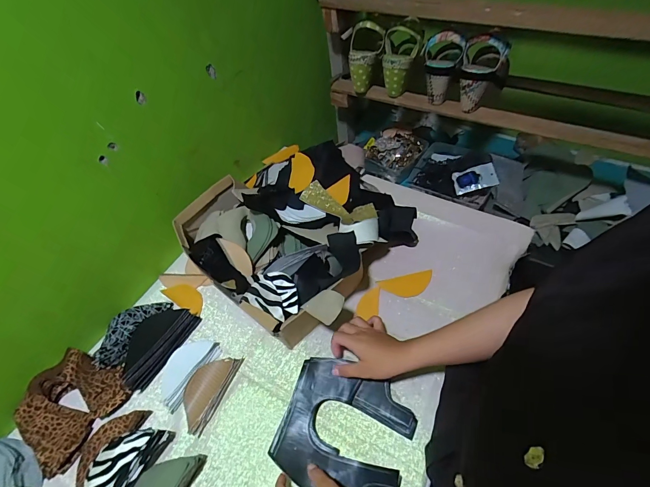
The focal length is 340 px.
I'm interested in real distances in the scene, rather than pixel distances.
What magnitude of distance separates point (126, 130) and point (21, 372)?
1.381 feet

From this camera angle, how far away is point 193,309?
25.33 inches

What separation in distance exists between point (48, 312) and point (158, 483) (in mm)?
332

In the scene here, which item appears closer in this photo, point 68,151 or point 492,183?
point 68,151

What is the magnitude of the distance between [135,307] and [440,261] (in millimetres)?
606

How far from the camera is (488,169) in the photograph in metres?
0.832

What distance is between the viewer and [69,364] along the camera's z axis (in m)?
0.550

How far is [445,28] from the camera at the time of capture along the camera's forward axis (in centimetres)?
63.6

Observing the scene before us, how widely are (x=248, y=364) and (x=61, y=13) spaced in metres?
0.556

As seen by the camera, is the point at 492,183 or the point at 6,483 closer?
the point at 6,483

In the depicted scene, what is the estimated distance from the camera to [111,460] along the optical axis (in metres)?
0.458

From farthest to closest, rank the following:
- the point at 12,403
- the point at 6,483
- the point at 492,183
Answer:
the point at 492,183
the point at 12,403
the point at 6,483

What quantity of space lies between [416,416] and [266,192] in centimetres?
47.0

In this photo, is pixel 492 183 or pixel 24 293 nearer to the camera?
pixel 24 293

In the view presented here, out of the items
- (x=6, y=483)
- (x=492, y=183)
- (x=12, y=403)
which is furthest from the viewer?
(x=492, y=183)

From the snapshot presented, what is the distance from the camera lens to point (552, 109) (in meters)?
0.743

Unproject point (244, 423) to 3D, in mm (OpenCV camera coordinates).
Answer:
(-126, 282, 526)

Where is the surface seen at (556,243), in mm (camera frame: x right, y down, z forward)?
(526, 0, 762)

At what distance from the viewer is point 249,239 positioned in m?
0.668

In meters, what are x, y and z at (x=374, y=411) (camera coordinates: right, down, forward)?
(0.074, 0.252, 0.505)

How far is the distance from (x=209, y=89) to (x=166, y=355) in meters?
0.500

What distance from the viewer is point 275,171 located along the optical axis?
84.6 centimetres

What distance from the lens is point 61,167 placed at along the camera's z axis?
52.1cm
